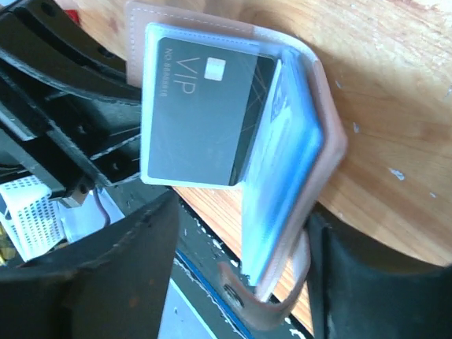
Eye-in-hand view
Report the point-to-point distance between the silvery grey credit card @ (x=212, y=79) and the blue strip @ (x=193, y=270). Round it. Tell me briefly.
Roughly 0.23 m in a straight line.
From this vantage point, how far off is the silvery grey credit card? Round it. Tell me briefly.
It's 0.16 m away.
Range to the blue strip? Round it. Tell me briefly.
The depth is 0.33 m.
